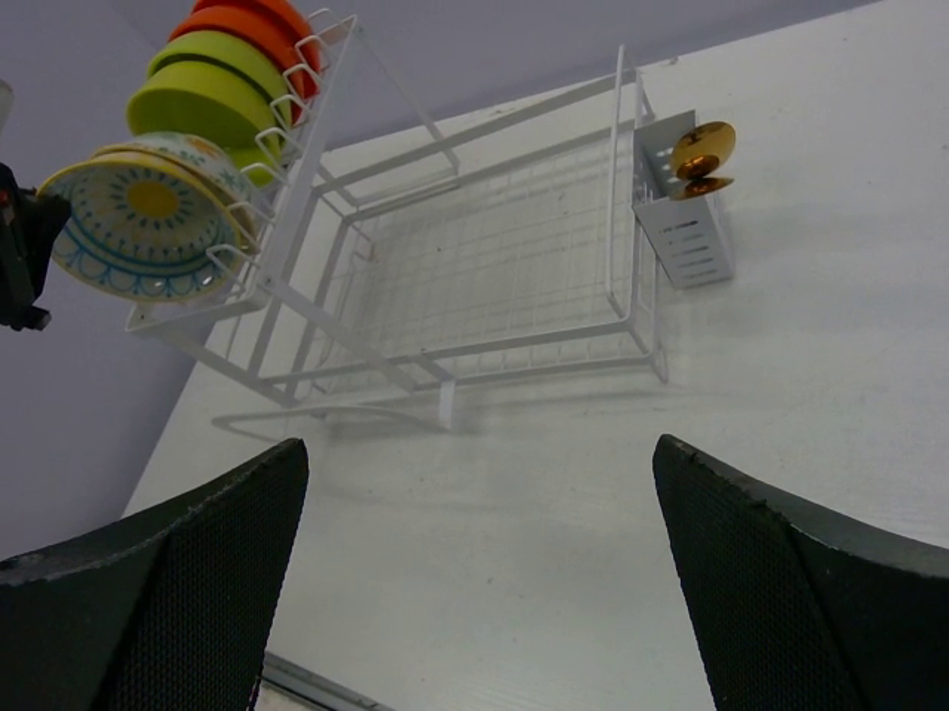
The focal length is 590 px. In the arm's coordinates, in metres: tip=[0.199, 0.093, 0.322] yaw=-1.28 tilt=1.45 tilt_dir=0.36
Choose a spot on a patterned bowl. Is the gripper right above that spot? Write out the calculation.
Patterned bowl: pixel (140, 230)
Going straight down, the gripper lands at: (727, 607)
Gap right in the image ≈ -0.301 m
Gap up in the image ≈ 0.242 m
Image right, in the arm's axes = (cos(yaw), sin(yaw)) = (cos(-1.28), sin(-1.28)) = (0.287, -0.958)
Image up, in the arm's axes = (-sin(yaw), cos(yaw)) = (0.958, 0.287)
Move = gap right × image right + gap up × image up = -0.301 × (0.287, -0.958) + 0.242 × (0.958, 0.287) = (0.145, 0.358) m
New position = tip + move = (0.199, 0.093) + (0.145, 0.358) = (0.344, 0.451) m
Distance to move = √(0.145² + 0.358²) = 0.386 m
Lined up (within 0.02 m)? 0.386 ≥ 0.02, so no
